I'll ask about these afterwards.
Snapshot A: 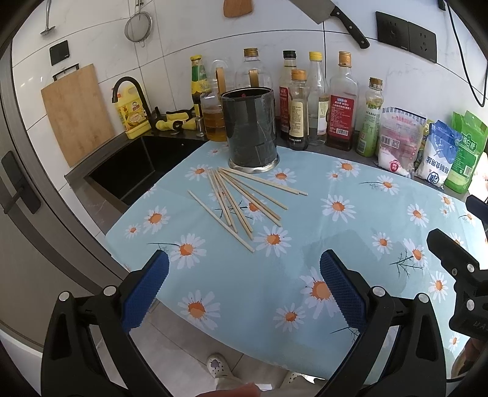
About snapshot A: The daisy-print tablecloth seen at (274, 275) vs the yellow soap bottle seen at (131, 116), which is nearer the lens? the daisy-print tablecloth
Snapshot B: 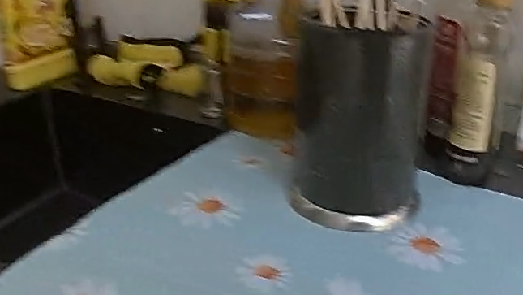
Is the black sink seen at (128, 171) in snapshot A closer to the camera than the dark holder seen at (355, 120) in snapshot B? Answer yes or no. no
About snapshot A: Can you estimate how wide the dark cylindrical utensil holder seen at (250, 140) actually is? 9.8 centimeters
